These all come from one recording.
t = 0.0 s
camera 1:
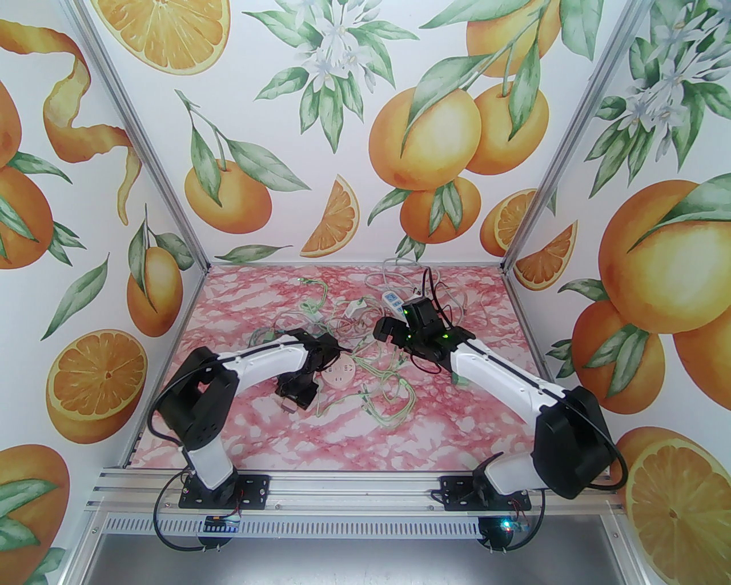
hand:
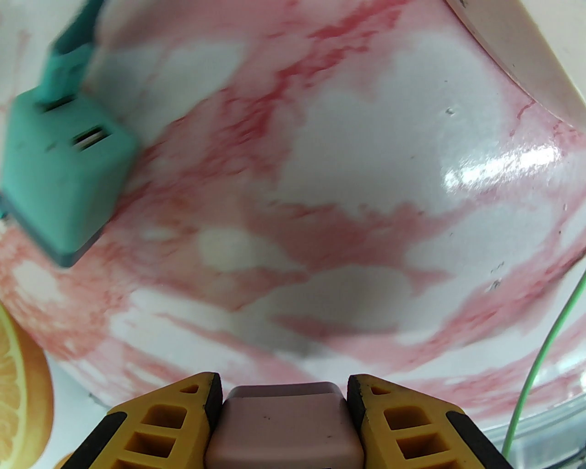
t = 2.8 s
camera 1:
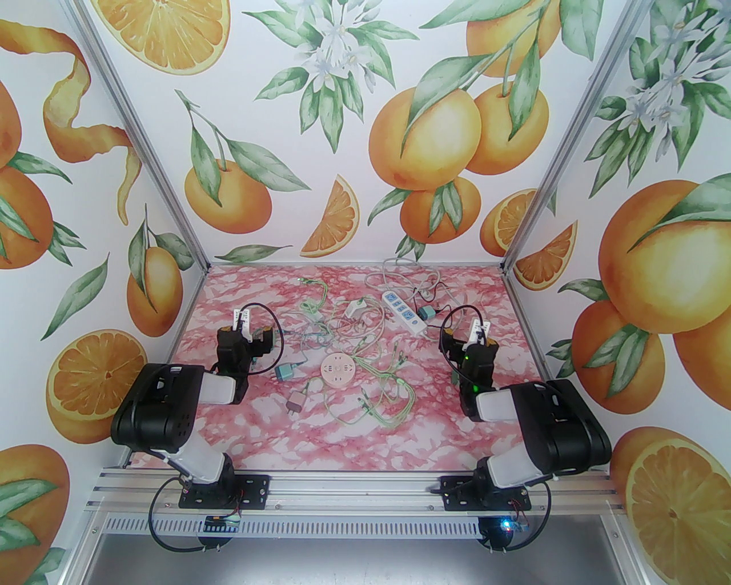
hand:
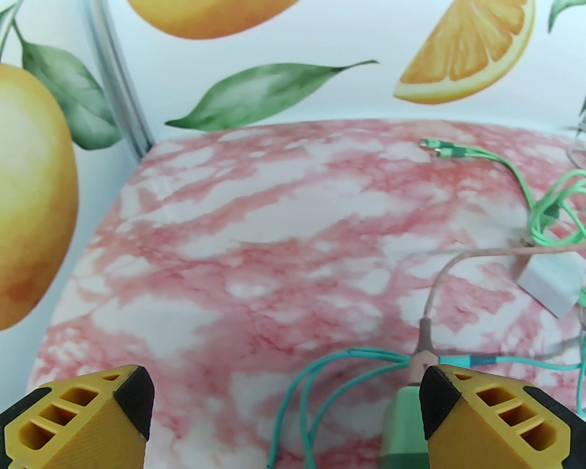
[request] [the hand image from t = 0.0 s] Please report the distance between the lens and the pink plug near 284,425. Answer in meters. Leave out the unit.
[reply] 0.066
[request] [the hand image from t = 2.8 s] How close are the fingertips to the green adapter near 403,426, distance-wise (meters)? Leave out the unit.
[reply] 0.065
